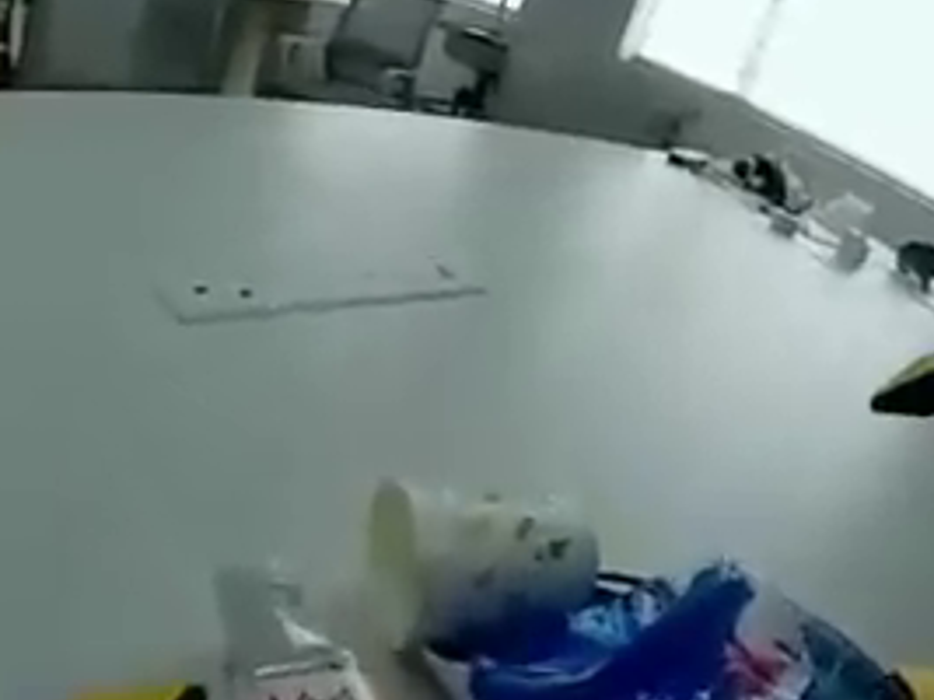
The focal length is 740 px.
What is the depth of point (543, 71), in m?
3.154
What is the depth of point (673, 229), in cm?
108.4
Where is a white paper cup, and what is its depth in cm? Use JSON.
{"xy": [456, 561], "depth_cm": 26.1}
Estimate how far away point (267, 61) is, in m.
3.102
